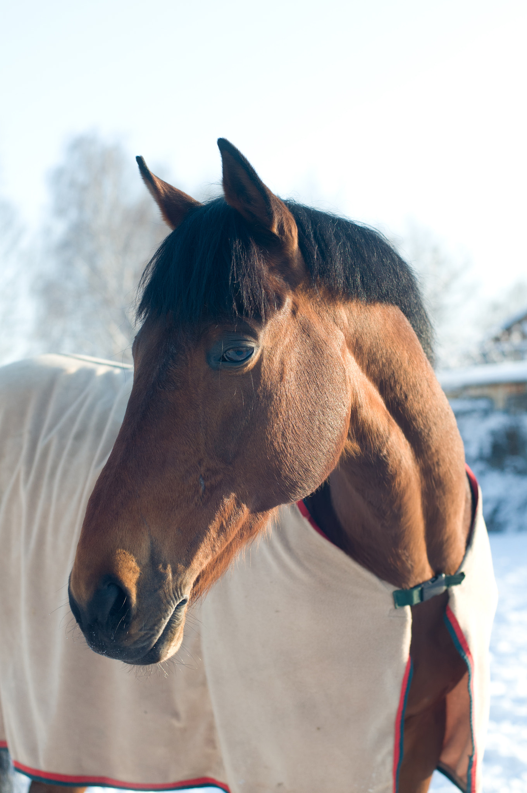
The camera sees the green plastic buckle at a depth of 949 mm.
